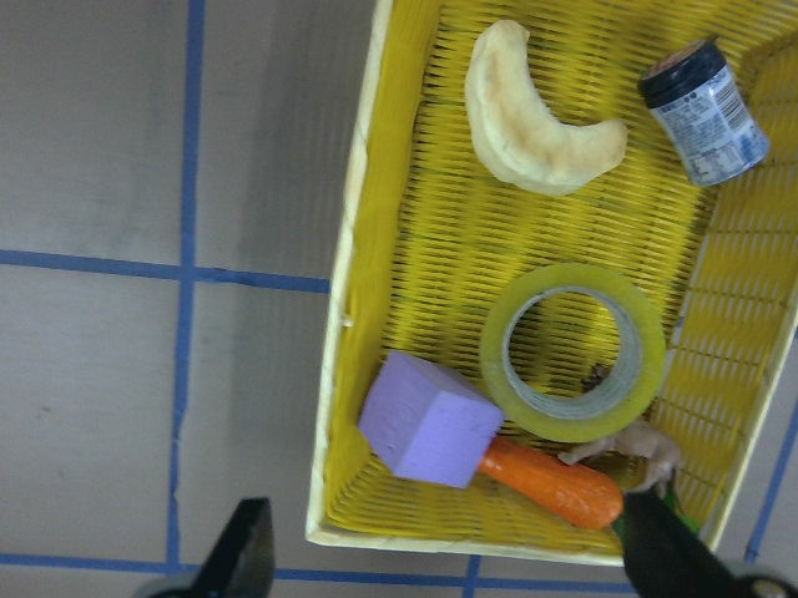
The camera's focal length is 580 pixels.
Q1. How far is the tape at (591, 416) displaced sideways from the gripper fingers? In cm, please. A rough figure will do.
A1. 10 centimeters to the right

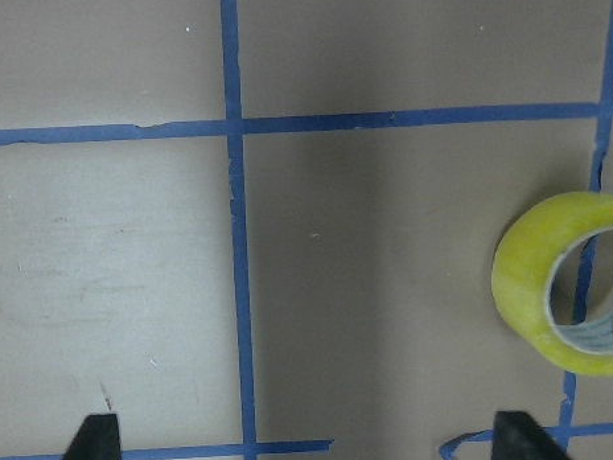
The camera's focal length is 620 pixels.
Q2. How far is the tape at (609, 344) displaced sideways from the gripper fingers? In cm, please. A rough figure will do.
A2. 21 centimeters to the right

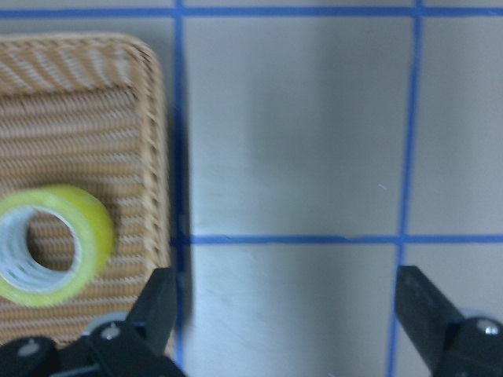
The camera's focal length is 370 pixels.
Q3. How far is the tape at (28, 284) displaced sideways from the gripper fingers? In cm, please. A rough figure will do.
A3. 23 centimeters to the left

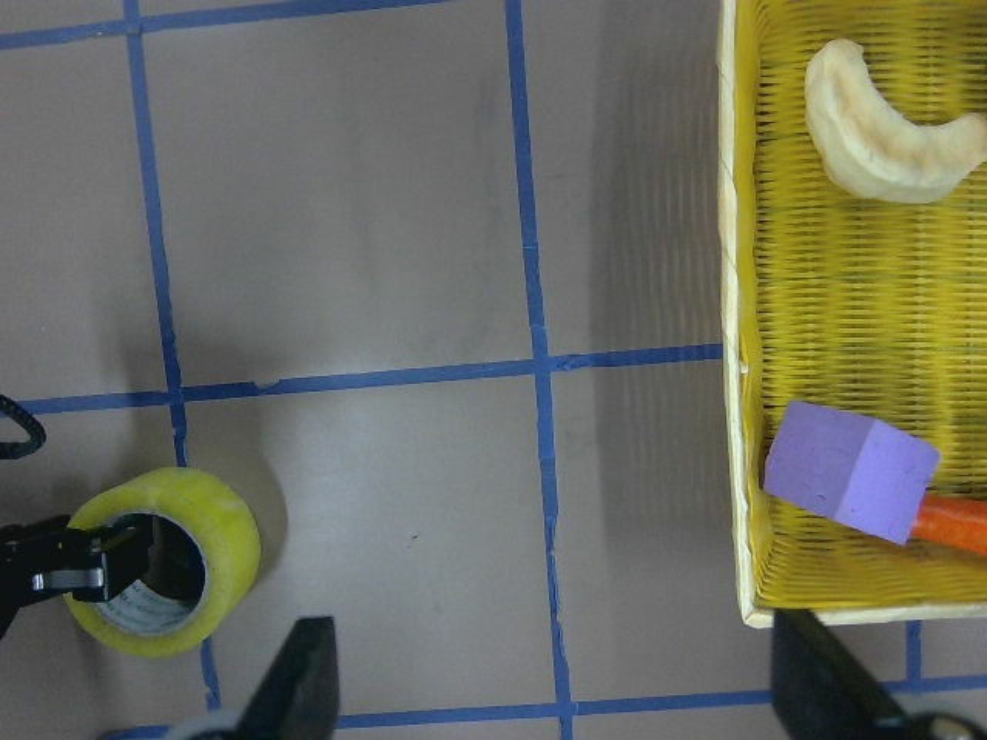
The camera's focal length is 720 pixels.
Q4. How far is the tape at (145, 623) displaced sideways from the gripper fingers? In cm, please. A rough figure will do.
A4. 24 centimeters to the left

